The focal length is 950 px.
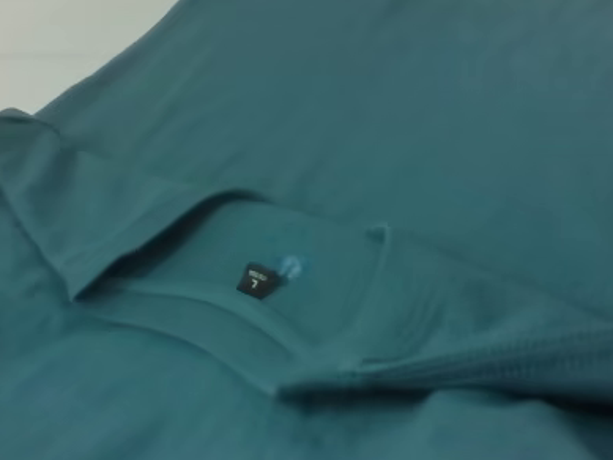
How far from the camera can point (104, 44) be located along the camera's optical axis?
69.9 cm

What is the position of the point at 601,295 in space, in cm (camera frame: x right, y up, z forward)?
(11.0, -2.5, 36.8)

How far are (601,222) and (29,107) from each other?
420 millimetres

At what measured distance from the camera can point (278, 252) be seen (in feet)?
1.401

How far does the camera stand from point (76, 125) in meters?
0.601

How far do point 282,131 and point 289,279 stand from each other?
131 millimetres

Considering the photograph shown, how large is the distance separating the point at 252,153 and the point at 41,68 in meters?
0.273

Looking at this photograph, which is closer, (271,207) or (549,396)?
(549,396)

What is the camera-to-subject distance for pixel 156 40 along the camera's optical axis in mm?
662

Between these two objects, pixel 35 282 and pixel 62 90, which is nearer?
pixel 35 282

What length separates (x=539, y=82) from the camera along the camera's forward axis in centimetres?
47.6

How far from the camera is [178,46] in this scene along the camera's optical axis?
643 mm

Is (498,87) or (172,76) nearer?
(498,87)

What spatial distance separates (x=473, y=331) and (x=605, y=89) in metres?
0.163

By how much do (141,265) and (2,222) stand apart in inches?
3.82

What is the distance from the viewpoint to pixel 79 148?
561 mm

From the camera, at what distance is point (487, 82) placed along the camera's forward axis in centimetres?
49.1

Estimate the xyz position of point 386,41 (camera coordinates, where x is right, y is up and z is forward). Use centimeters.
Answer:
(4.6, 10.8, 55.4)

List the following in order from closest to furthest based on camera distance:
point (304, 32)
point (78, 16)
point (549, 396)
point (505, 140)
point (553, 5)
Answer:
point (549, 396), point (505, 140), point (553, 5), point (304, 32), point (78, 16)

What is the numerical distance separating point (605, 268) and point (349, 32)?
0.255 meters

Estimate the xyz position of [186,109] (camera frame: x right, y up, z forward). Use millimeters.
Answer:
(-72, 72, 570)

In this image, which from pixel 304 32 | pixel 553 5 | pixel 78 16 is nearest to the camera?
pixel 553 5

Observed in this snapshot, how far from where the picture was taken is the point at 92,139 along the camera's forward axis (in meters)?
0.581
